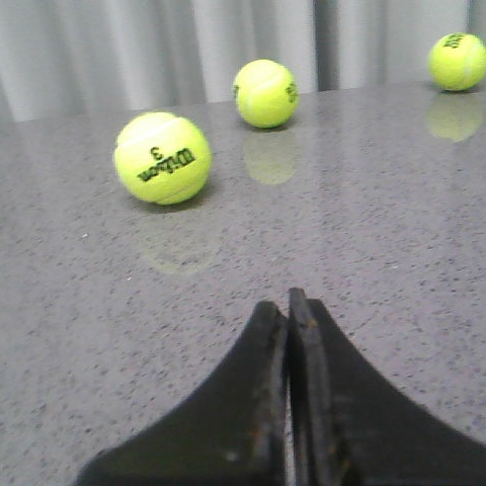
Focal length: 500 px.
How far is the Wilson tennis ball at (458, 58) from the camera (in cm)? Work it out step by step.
True span ~ 6.5 cm
Edge pixels: (458, 32), (458, 90)
Span in the image = 90 - 32 = 58 px
Distance from the camera = focal length * true span / span in the image = 500 * 6.5 / 58 = 56.0 cm
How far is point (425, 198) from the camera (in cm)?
36.3
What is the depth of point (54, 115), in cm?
62.6
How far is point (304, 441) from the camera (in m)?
0.093
